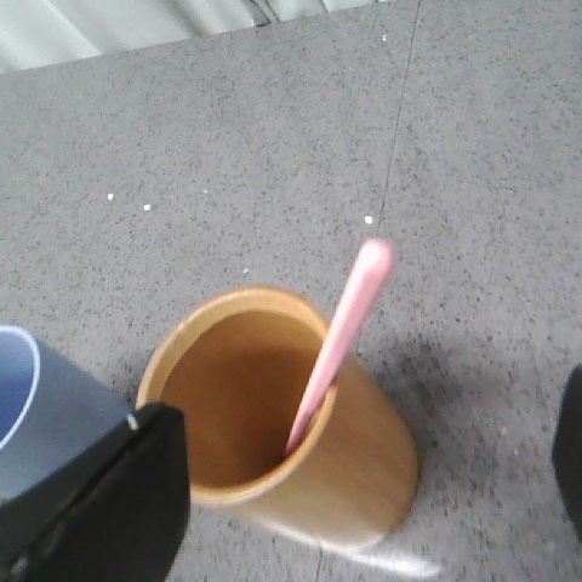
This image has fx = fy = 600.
1. How far sideways must you move the gripper to be aligned with the blue cup? Use m. Number only. Positive means left.
0.153
2. Range to the blue cup? Use m. Number only.
0.285
